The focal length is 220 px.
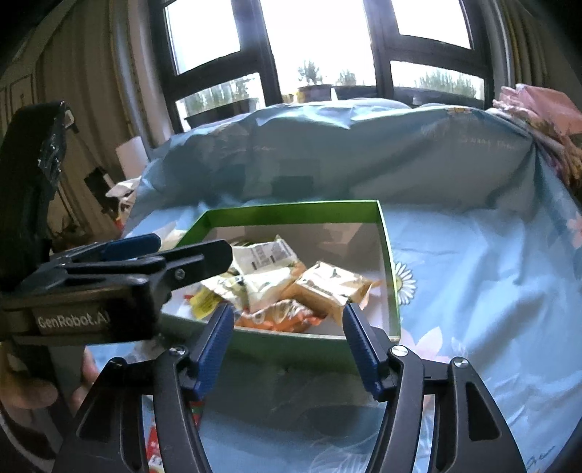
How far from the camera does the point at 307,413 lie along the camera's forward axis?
155 mm

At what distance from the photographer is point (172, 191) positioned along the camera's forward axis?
610 mm

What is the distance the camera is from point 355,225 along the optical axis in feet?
0.99

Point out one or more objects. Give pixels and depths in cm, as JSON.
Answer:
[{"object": "orange pack", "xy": [280, 320], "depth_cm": 18.5}, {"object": "green-rimmed box", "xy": [291, 209], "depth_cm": 31.1}, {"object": "tan biscuit pack", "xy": [327, 286], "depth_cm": 22.3}, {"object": "white-green pack", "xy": [262, 254], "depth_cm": 24.0}]

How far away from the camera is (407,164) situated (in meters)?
0.39

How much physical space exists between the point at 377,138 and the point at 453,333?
15.18 inches

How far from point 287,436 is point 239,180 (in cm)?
50.8

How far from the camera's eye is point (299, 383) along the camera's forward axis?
0.18 meters

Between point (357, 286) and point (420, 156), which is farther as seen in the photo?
point (420, 156)

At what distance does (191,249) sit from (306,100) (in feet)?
3.94

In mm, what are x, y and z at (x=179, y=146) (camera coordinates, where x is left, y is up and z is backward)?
(329, 310, -570)

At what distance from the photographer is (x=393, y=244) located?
0.30m

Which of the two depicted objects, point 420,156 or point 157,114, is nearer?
point 420,156

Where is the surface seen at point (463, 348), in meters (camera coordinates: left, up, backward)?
(-0.163, -0.093, -0.146)

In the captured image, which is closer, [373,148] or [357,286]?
[357,286]

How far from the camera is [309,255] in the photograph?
0.32 meters

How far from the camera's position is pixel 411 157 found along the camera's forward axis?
381mm

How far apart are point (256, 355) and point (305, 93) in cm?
121.2
